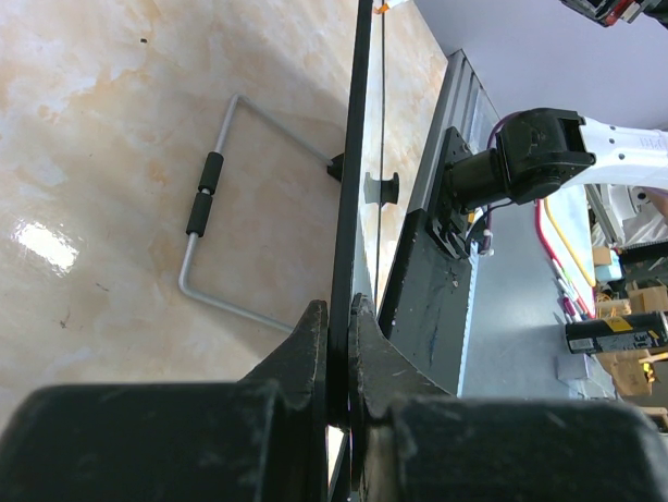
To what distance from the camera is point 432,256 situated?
0.460 meters

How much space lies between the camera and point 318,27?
1.324ft

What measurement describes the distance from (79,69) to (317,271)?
192 millimetres

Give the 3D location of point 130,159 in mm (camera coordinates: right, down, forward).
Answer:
(-112, -50, 232)

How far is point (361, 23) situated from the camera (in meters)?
0.174

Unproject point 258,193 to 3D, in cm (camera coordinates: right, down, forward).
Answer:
(-5.3, -4.0, 29.6)

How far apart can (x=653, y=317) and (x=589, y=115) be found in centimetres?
37.1

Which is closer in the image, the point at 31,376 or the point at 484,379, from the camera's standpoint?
the point at 31,376

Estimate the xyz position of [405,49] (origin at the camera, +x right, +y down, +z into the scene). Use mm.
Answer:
(91, -258, 545)

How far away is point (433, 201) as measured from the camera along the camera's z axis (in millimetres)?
487

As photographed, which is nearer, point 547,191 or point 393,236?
point 393,236

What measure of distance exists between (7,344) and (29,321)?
0.039ft

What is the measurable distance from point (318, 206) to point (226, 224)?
0.092 meters

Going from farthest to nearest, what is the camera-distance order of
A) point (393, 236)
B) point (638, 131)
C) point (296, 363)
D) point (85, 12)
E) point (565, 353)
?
point (565, 353)
point (638, 131)
point (393, 236)
point (85, 12)
point (296, 363)

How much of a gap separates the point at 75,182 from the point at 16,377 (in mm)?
93

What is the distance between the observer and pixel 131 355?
20.9 centimetres

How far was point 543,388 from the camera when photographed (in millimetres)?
617

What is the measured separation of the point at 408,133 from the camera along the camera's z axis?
19.48 inches

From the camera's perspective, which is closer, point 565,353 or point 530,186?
point 530,186

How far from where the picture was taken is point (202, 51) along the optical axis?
0.949ft

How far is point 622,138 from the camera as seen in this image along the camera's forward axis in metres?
0.442

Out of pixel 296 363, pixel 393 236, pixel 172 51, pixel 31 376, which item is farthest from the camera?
pixel 393 236

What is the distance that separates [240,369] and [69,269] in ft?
0.354
